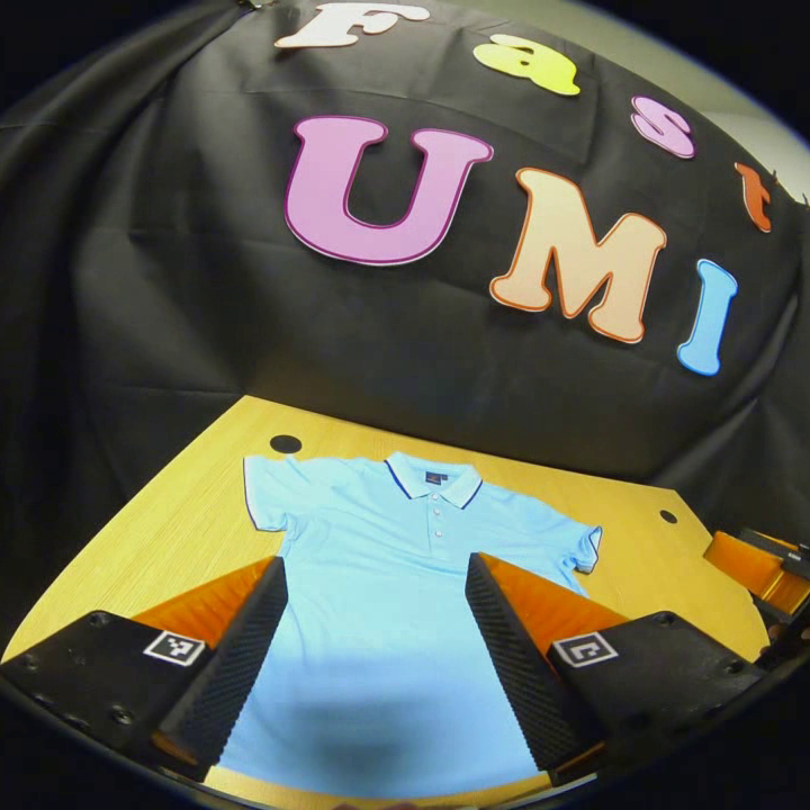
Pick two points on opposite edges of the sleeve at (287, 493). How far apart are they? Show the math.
Physical size ≈ 10.2 cm
Endpoints: (244, 493), (320, 493)
Size in the image = 320 − 244 = 76 px
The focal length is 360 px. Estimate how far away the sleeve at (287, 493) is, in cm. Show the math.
Depth = focal length × physical size ÷ size in the image = 360 × 10.2 ÷ 76 = 48.3 cm
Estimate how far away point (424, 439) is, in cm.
66.7
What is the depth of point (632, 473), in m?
0.662
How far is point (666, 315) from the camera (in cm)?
49.0
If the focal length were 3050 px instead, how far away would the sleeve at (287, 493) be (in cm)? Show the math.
Depth = focal length × physical size ÷ size in the image = 3050 × 10.2 ÷ 76 = 409.3 cm
